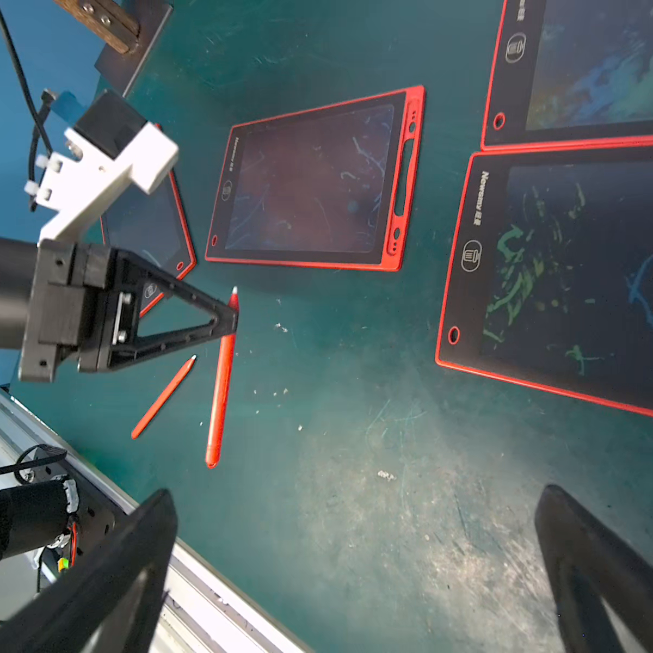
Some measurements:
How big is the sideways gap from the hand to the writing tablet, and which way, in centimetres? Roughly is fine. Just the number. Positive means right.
-4
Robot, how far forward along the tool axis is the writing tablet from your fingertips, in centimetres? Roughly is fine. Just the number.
29
